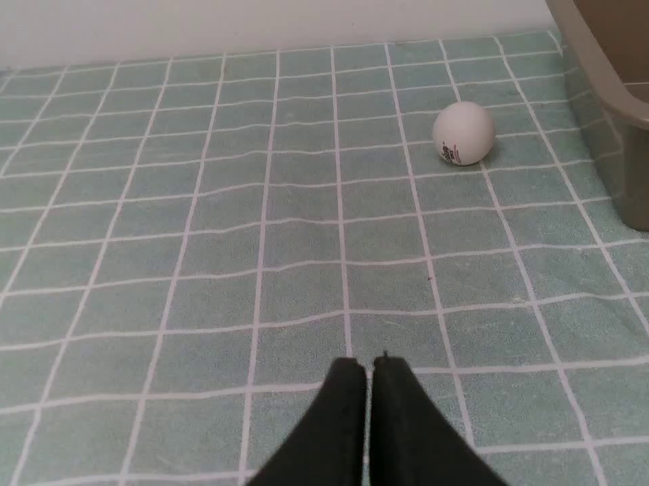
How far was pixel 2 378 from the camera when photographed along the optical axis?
0.304m

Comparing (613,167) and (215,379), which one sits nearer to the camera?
(215,379)

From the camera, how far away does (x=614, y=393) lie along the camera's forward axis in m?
0.261

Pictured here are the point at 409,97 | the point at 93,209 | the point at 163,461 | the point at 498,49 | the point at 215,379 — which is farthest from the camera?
the point at 498,49

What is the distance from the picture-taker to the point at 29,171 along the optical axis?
449 millimetres

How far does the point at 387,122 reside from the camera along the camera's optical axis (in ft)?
1.489

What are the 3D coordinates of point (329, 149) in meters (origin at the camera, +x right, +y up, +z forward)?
(0.004, 0.067, 0.434)

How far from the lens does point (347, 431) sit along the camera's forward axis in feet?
0.282

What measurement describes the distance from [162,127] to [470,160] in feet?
0.781

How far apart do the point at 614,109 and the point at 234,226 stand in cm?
21.9

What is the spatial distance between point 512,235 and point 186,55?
0.372 m

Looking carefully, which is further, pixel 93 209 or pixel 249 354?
pixel 93 209

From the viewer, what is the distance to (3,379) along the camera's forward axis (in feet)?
0.994

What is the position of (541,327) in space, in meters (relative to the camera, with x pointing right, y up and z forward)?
(0.106, -0.041, 0.293)

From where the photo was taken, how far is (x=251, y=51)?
57.4cm

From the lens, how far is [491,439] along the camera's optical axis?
0.251m

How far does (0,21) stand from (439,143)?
425mm

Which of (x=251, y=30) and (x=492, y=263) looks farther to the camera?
(x=251, y=30)

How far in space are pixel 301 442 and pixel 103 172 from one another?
39.5 centimetres

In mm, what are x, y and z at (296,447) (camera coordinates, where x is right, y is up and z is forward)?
(-4, -28, 82)

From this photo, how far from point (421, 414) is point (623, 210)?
0.950ft

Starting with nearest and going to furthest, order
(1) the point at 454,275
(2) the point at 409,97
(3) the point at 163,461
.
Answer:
1. (3) the point at 163,461
2. (1) the point at 454,275
3. (2) the point at 409,97

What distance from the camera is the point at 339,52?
553 mm
